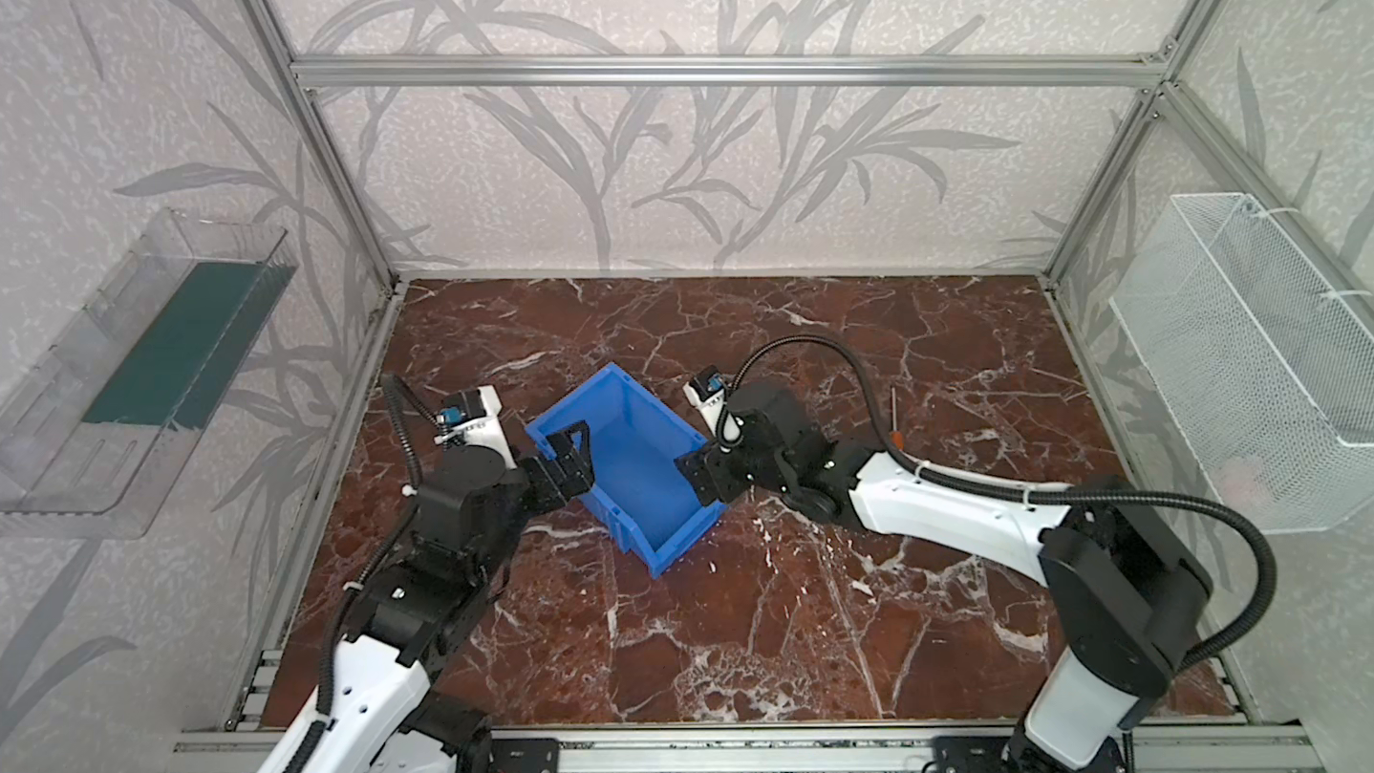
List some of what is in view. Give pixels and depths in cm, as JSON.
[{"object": "aluminium frame horizontal bar", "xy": [1101, 71], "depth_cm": 95.6}]
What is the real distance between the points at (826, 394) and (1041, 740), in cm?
53.6
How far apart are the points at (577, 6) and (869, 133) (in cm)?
46.6
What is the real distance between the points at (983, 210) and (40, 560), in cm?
127.9
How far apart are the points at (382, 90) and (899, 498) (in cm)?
88.8
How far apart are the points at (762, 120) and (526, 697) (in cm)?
83.5
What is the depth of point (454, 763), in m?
0.631
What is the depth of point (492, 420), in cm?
68.3
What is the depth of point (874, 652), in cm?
84.0
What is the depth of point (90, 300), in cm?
66.5
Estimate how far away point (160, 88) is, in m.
0.757
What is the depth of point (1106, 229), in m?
1.148
